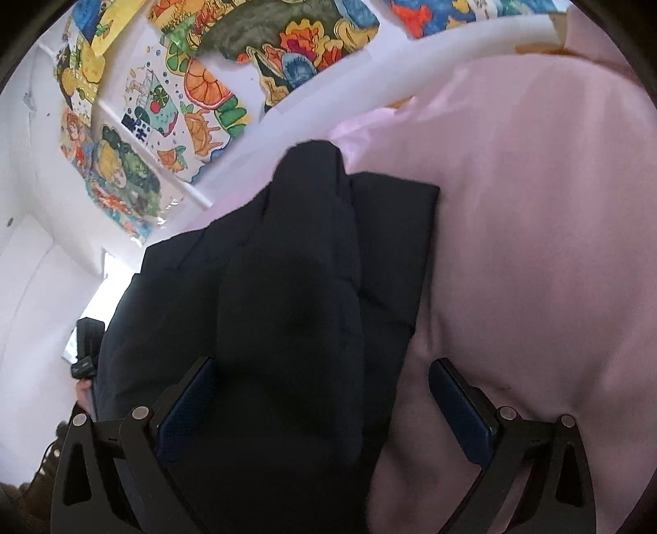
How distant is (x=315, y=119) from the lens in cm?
33.9

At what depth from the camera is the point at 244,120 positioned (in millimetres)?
355

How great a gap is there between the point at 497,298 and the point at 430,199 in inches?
2.42

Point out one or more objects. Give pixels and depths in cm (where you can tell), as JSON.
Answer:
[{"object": "pink bedsheet", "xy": [534, 246], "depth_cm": 5.9}, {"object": "black garment", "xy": [296, 295]}]

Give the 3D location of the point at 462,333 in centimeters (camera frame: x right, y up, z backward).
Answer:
(4.8, -1.7, -7.8)

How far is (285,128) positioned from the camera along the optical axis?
36.3 centimetres

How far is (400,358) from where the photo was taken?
98mm

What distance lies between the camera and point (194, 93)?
30.9cm

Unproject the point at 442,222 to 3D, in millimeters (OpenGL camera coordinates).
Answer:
(53, 28, -103)

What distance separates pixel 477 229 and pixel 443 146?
0.225ft

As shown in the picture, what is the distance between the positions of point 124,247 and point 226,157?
0.904m

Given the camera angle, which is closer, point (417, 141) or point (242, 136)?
point (417, 141)

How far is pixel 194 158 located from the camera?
430 mm

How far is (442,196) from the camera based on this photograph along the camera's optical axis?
4.25 inches

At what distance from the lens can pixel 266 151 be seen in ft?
1.334

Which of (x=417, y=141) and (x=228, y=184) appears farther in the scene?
(x=228, y=184)

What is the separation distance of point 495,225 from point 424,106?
6.00 inches

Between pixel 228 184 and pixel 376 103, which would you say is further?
pixel 228 184
